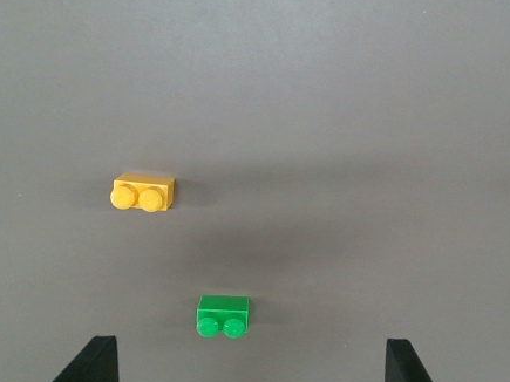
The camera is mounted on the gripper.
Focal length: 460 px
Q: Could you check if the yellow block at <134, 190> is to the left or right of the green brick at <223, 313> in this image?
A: Left
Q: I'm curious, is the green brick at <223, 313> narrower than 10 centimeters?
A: Yes
